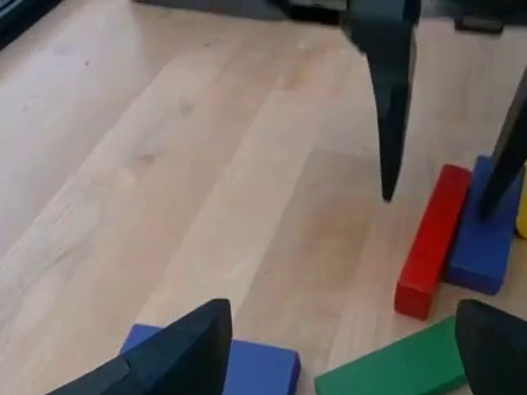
To protect a centred gripper from the red bar, on which side should a bumper pad go, right or left?
Answer:
Right.
If this image were projected onto a see-through screen, is the red bar on the left or right for viewers on the projector's side?
Answer:
Right.
